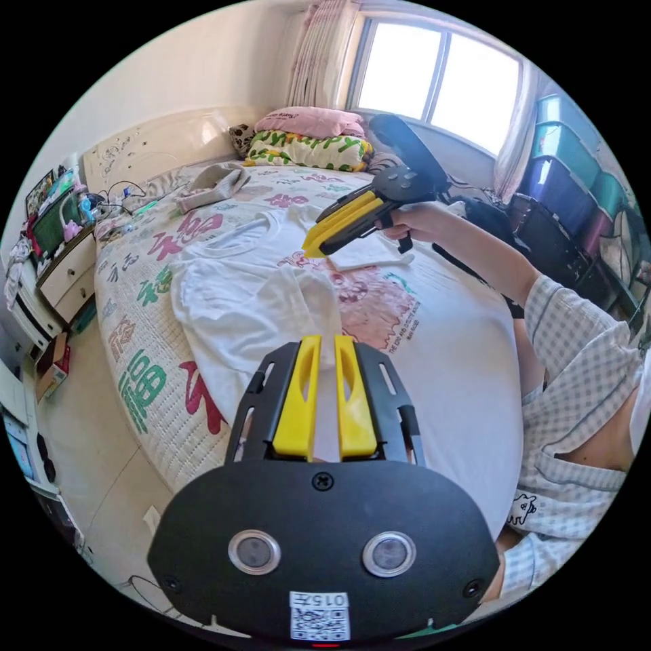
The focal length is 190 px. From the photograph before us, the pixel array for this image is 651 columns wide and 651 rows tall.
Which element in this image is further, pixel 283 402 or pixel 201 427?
pixel 201 427

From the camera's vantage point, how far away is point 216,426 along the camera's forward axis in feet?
0.583

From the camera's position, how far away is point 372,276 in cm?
35.4

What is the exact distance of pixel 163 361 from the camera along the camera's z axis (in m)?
0.211

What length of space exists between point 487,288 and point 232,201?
900 mm

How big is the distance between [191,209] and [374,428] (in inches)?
31.78

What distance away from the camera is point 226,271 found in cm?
31.5

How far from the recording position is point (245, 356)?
23.5 cm

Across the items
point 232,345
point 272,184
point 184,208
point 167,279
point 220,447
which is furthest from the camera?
point 272,184

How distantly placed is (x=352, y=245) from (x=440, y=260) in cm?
26.3

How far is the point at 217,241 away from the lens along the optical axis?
1.182 ft

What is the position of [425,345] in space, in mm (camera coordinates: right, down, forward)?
(152, 23, 277)

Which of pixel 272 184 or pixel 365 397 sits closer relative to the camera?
pixel 365 397

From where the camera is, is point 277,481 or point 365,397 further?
point 365,397

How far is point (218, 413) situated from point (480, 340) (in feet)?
1.493

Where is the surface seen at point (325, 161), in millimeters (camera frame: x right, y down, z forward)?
(-25, -1244, 1056)

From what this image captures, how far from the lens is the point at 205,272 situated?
309 millimetres

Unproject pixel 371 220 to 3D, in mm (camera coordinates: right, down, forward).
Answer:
(44, -115, 175)

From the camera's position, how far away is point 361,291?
324mm

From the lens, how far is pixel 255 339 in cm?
24.9

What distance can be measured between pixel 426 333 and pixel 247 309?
290 millimetres

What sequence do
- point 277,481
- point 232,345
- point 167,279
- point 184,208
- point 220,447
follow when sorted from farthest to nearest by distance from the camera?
point 184,208 > point 167,279 > point 232,345 > point 220,447 > point 277,481

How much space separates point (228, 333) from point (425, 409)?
0.286 m
